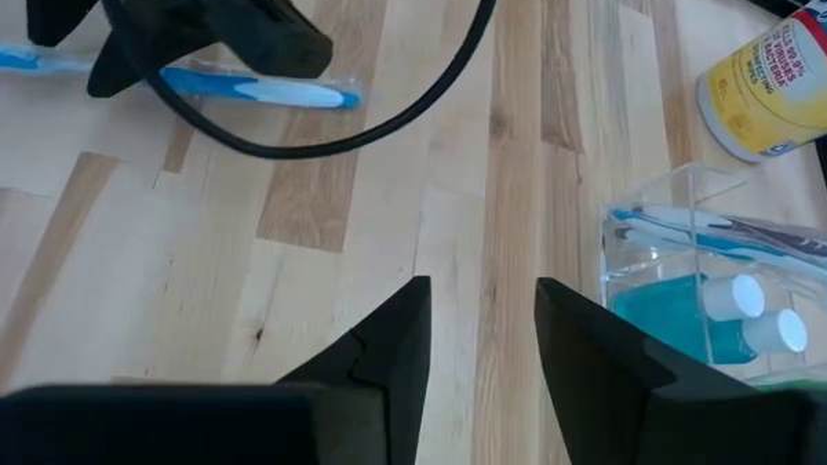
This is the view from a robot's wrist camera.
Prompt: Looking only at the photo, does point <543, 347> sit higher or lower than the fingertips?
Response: lower

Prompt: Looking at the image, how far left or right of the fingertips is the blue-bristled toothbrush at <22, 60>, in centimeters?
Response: 21 centimeters to the left

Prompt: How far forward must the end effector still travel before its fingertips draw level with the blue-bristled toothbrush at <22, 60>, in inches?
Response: 5 inches

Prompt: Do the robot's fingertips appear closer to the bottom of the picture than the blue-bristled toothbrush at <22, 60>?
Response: yes

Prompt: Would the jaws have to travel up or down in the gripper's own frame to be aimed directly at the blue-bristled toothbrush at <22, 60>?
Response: up

